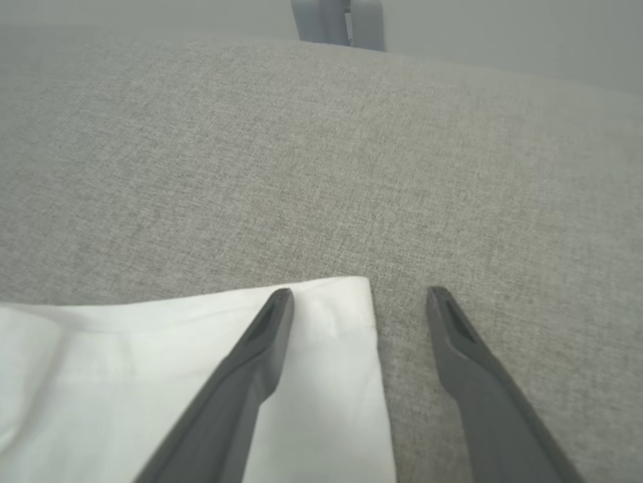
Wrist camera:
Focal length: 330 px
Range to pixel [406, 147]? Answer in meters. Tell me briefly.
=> Somewhere near 0.130 m.
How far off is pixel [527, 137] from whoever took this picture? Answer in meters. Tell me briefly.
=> Estimated at 0.125 m.
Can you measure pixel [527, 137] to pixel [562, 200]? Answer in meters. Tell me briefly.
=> approx 0.033 m
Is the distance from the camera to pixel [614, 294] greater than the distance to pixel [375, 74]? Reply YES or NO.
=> NO
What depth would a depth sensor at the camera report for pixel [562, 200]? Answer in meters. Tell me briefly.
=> Close to 0.107 m.
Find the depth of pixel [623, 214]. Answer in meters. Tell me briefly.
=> About 0.100 m from the camera.
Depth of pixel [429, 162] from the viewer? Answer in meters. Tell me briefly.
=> The camera is 0.124 m from pixel [429, 162].
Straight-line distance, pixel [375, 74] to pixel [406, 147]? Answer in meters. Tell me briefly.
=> Looks like 0.053 m.
